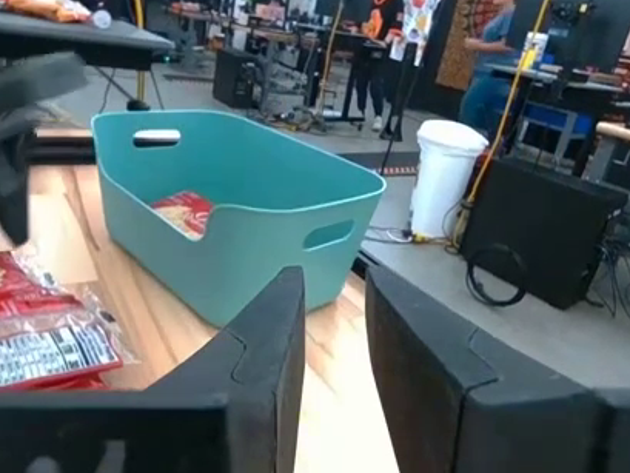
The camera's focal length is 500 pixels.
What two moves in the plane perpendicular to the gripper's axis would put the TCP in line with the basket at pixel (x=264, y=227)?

To center the basket at pixel (x=264, y=227) on the tool axis, the gripper moves 3.1cm left and 9.0cm down.

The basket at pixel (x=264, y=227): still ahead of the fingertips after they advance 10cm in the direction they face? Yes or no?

yes

